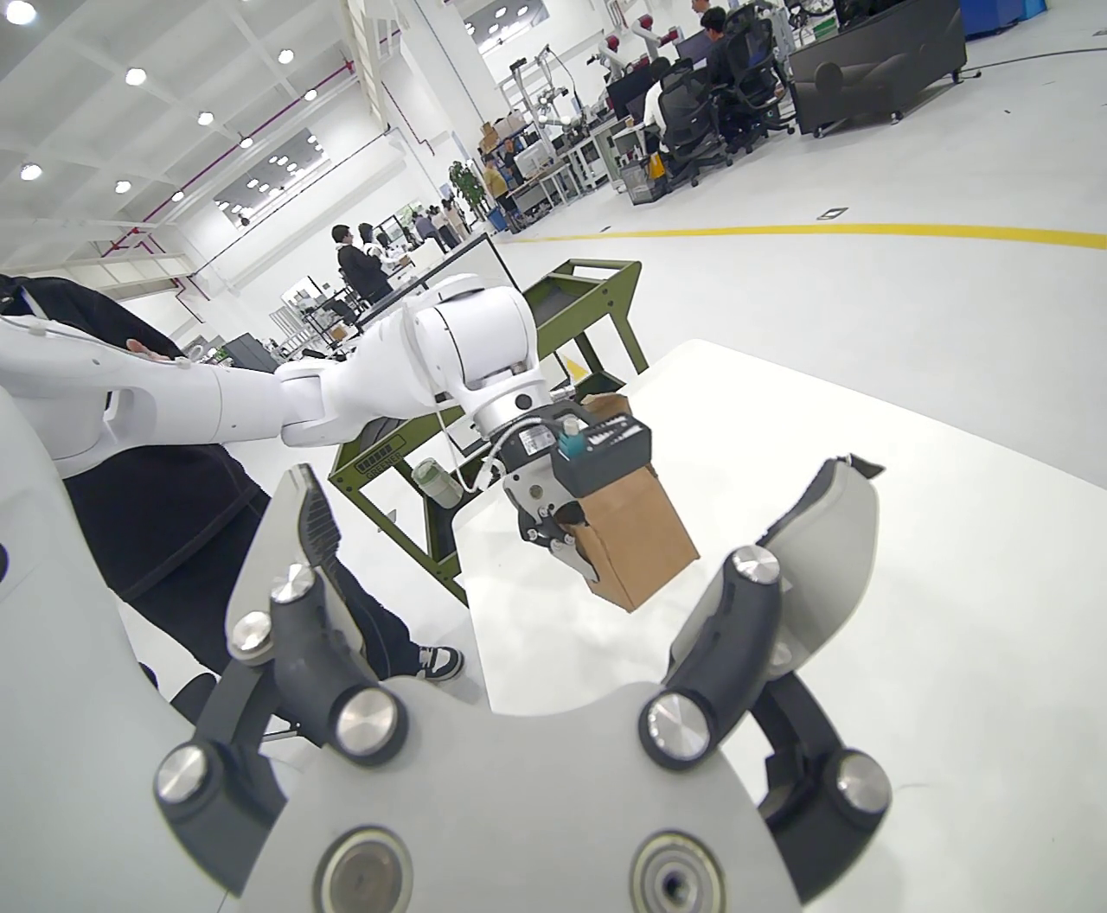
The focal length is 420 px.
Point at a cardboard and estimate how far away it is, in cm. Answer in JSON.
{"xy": [632, 533], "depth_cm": 34.4}
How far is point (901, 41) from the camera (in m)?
2.296
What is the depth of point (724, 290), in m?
2.123
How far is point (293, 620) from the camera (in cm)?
7.3
